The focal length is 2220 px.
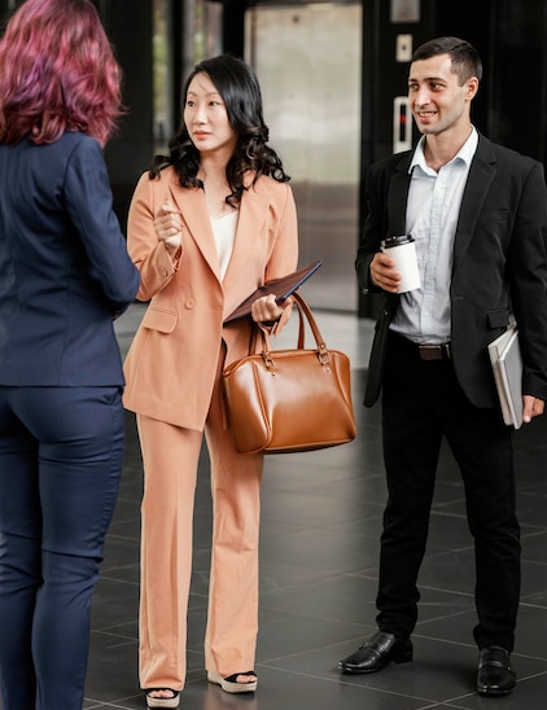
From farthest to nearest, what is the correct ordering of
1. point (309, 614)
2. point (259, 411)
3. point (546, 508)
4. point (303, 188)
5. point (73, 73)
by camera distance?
point (303, 188) > point (546, 508) > point (309, 614) > point (259, 411) > point (73, 73)

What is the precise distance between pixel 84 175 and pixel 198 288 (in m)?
1.41

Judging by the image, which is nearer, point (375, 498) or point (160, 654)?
point (160, 654)

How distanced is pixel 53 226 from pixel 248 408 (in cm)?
140

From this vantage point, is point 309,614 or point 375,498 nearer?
point 309,614

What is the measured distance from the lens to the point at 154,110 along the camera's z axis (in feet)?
69.2

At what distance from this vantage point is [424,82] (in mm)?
6463

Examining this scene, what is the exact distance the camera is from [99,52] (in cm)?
485

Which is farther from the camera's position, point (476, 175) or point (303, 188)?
point (303, 188)

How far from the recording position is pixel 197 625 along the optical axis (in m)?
7.36

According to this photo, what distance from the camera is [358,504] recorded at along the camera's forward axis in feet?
32.9

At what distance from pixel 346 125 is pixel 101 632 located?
516 inches

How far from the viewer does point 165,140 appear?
21237 millimetres

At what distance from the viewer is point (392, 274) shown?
243 inches

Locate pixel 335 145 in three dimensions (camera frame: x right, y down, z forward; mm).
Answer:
(555, -1889, 20020)

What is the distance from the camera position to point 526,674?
6.62m

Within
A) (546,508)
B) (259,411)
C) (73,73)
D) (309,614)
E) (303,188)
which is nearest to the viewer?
(73,73)

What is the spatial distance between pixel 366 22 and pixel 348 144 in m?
1.21

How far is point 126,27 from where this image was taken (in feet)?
68.8

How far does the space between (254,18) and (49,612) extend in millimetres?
15739

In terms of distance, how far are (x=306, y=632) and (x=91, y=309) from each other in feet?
8.18

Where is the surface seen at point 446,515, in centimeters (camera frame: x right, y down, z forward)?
(75, 70, 967)

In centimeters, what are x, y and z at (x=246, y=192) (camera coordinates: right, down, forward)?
(-8, -46, 633)
